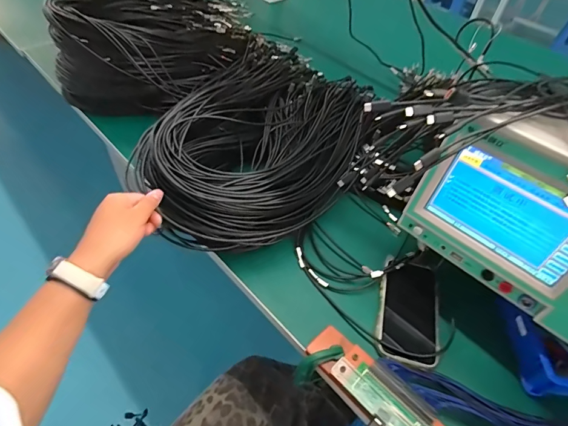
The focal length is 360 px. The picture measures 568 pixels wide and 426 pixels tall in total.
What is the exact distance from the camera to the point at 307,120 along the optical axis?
667 millimetres

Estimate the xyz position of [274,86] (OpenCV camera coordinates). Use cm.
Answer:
(-1.9, -24.6, 70.2)

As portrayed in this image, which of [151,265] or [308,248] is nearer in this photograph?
[308,248]

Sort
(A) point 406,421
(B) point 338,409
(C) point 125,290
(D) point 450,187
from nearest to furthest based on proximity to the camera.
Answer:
(A) point 406,421, (D) point 450,187, (B) point 338,409, (C) point 125,290

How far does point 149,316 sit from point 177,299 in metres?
0.094

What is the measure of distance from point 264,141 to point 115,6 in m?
0.559

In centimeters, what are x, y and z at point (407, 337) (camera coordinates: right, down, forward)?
(23.2, 23.6, 68.0)

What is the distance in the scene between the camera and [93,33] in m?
0.661

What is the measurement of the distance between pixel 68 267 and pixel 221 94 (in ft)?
1.204

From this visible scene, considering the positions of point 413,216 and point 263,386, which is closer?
point 413,216

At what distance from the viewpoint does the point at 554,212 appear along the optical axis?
1.178 ft

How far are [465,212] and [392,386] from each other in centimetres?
21.5

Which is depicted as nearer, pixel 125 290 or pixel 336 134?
pixel 336 134

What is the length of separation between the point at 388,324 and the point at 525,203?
1.291 feet

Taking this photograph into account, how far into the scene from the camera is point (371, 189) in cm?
63.8

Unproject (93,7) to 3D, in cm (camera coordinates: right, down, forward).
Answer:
(-42.3, -45.7, 80.2)

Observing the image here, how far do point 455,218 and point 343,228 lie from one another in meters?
0.208

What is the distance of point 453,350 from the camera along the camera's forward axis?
0.471m

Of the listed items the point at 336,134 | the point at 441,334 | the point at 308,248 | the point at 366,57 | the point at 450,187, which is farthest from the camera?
the point at 366,57

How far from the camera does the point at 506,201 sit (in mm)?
386

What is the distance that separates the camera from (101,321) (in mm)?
1015

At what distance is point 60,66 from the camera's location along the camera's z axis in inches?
28.85

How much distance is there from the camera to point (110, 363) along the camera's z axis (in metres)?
1.028
